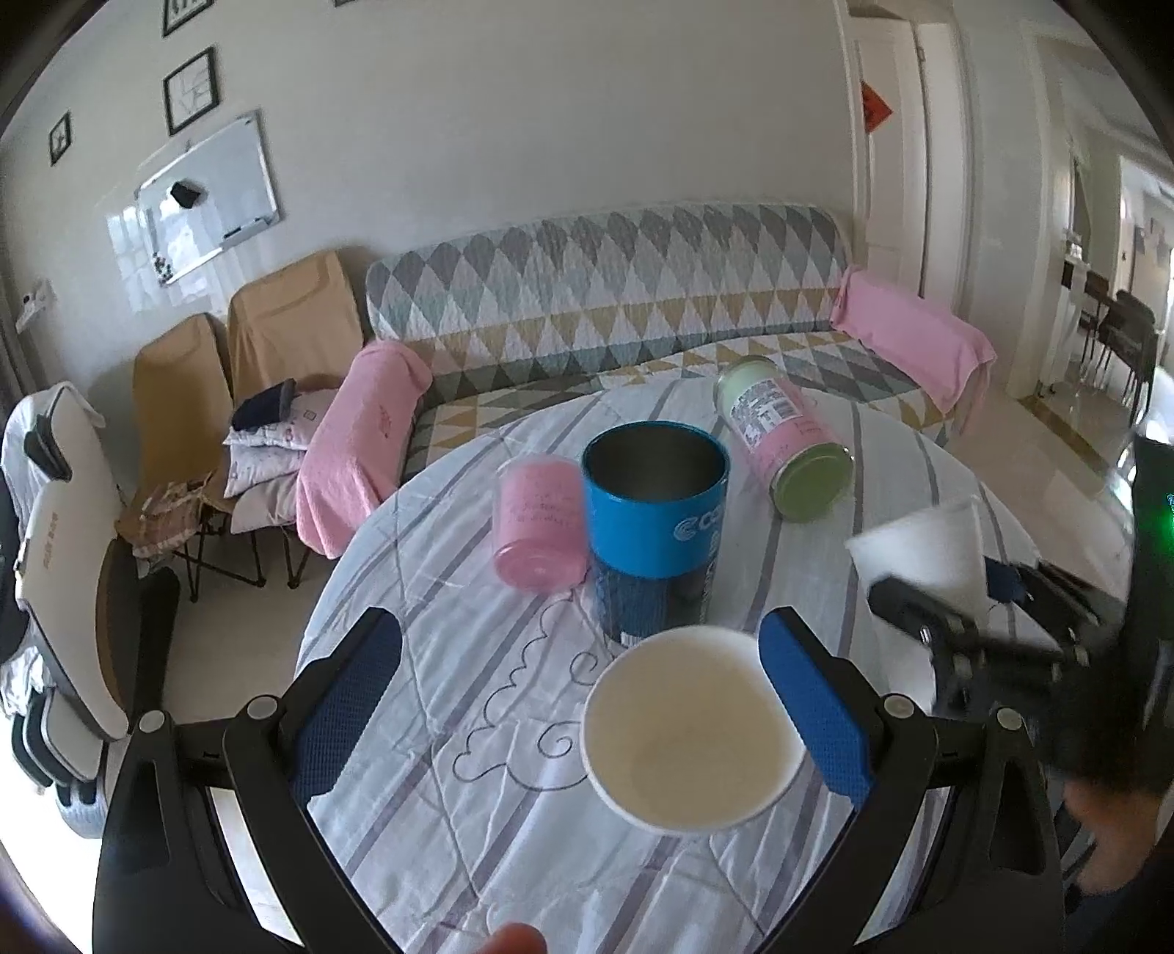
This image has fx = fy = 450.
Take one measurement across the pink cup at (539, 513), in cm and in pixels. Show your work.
Actual size ≈ 8.4 cm
Endpoints: (538, 455), (541, 592)
Apparent size = √((541 − 538)² + (592 − 455)²) = 137 px
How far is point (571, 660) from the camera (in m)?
0.232
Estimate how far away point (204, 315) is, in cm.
107.6
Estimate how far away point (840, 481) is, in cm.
25.9
